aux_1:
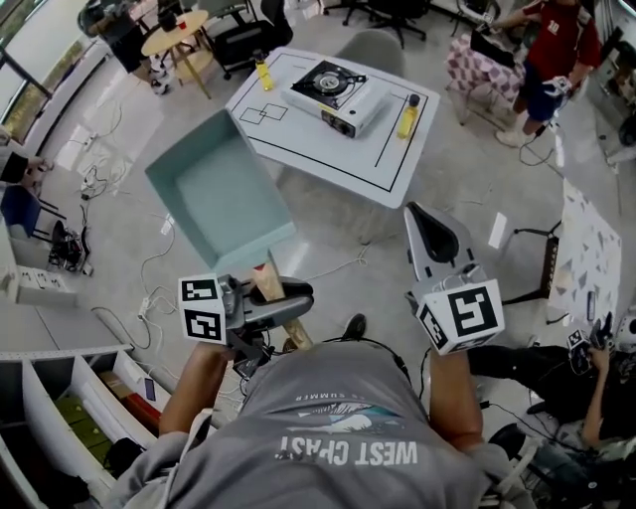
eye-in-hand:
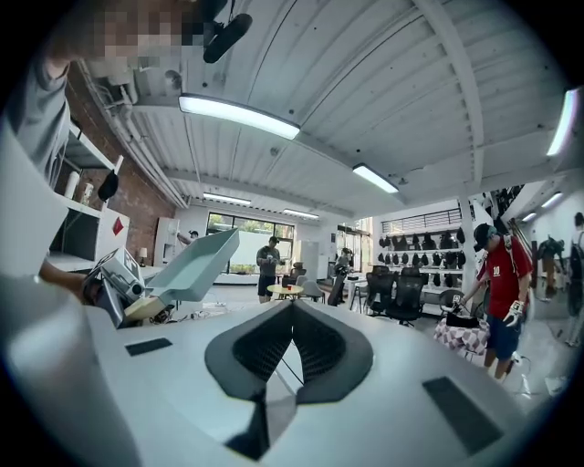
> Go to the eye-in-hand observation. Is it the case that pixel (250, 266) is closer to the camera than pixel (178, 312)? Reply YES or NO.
NO.
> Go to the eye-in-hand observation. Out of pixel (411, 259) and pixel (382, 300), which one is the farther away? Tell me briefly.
Pixel (411, 259) is further.
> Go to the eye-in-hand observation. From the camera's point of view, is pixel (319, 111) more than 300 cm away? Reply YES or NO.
NO.
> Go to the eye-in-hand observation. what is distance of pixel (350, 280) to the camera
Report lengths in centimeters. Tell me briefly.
I'd say 297 cm.
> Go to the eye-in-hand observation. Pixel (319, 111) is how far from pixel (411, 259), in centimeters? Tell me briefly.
Straight line: 332 cm.
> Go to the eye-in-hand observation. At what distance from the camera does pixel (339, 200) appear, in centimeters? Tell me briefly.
Somewhere near 382 cm.
